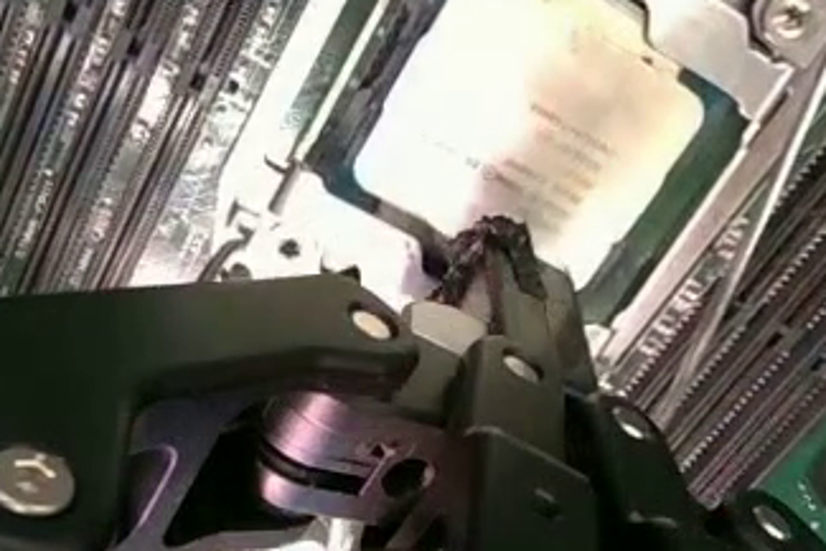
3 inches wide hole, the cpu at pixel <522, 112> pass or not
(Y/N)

Y

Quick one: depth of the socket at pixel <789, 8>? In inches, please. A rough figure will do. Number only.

6

